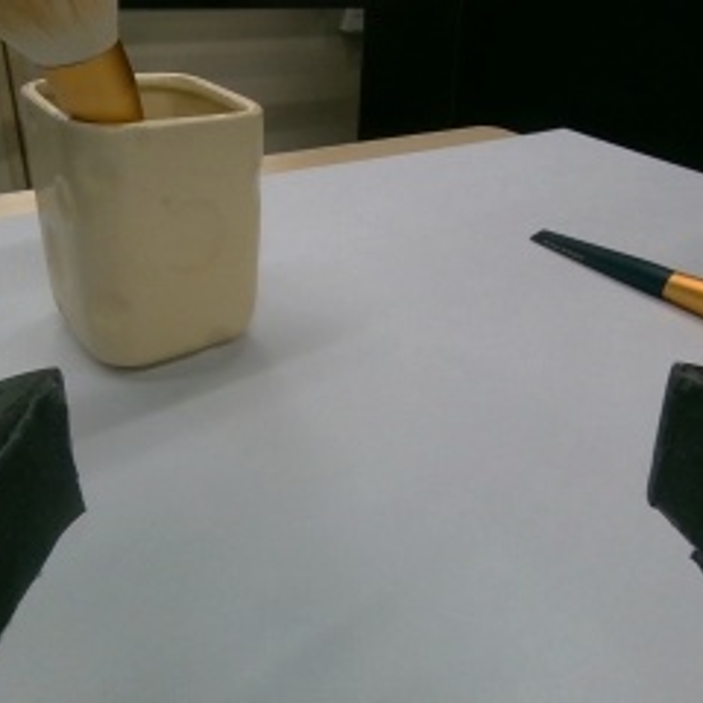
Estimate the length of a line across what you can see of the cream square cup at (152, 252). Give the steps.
True span ≈ 13.1 cm
Edge pixels: (139, 77), (161, 361)
Span in pixels = √((161 − 139)² + (361 − 77)²) = 285 px
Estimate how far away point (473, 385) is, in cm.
29.4
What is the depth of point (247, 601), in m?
0.193
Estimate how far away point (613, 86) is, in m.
1.146
